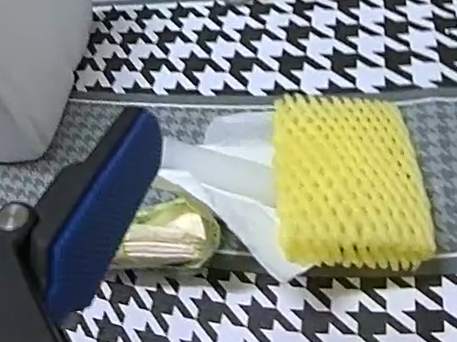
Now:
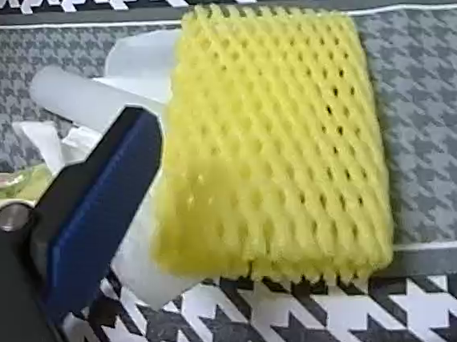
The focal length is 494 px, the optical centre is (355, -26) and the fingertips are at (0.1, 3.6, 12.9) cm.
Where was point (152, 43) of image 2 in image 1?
[244, 121]
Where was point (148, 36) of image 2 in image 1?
[238, 116]
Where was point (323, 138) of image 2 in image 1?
[385, 180]
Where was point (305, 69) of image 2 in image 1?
[369, 137]
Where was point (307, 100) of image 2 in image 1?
[372, 157]
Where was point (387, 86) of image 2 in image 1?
[424, 152]
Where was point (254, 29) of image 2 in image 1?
[329, 111]
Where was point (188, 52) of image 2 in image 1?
[282, 126]
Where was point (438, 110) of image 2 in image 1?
out of view
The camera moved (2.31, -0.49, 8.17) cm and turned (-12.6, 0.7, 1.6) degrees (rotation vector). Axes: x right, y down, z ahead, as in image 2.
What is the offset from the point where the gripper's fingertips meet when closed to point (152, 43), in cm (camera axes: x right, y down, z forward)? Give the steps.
Match in image 1: (244, 121)
Lens distortion: too large to triangulate
Depth ≈ 20.6 cm
Right of the camera ≈ -9.1 cm
Down from the camera ≈ 3.1 cm
From the fingertips = (right, down, depth) - fingertips = (-9.1, 3.1, 20.6) - (0.1, 3.6, 12.9) = (-9.2, -0.5, 7.7) cm
Between the fingers? no
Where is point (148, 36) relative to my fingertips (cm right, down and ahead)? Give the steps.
Match in image 1: (238, 116)
Lens distortion: too large to triangulate
Depth ≈ 21.1 cm
Right of the camera ≈ -9.5 cm
Down from the camera ≈ 2.8 cm
From the fingertips = (right, down, depth) - fingertips = (-9.5, 2.8, 21.1) - (0.1, 3.6, 12.9) = (-9.6, -0.8, 8.2) cm
Between the fingers? no
